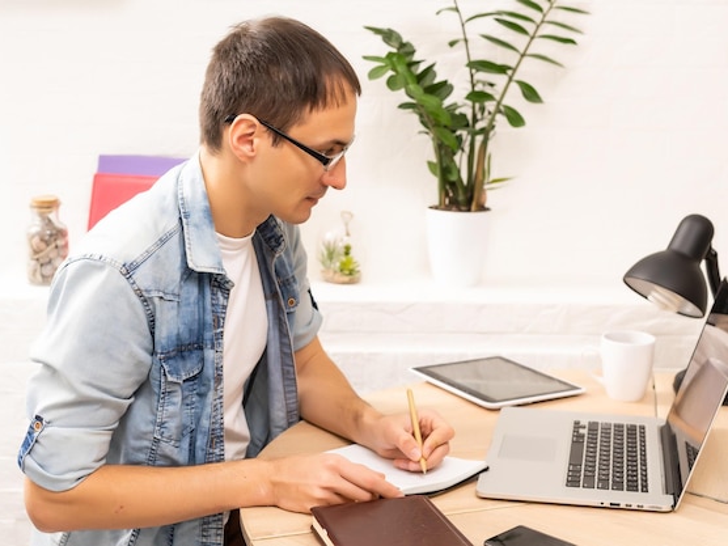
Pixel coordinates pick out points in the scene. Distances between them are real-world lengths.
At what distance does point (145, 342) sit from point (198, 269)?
132 millimetres

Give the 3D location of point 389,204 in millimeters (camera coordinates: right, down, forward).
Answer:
(72, -193, 2876)

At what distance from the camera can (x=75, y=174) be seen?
2.82m

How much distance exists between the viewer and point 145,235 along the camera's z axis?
1440mm

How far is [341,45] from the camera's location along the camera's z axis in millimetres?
2784

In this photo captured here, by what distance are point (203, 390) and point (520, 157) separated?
5.20ft

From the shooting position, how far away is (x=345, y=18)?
109 inches

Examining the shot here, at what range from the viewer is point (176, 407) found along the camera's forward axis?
58.0 inches

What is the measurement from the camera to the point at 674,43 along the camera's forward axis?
2.80 metres

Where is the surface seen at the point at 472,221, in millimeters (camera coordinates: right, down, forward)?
(287, -136, 2701)

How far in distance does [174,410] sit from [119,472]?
0.12m

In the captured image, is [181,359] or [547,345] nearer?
[181,359]

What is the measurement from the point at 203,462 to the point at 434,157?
5.04 ft

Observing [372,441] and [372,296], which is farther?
[372,296]

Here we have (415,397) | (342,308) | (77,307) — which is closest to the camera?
(77,307)

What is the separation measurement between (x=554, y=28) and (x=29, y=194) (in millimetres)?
1520

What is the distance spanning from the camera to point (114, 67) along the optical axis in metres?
2.78

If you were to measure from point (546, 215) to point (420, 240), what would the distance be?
366mm

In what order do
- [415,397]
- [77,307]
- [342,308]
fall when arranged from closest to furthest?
[77,307]
[415,397]
[342,308]

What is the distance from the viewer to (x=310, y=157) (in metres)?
1.50

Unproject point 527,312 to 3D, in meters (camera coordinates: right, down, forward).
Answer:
(0.43, 0.10, 2.66)

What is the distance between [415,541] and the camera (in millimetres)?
1221

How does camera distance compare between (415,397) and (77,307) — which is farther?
(415,397)
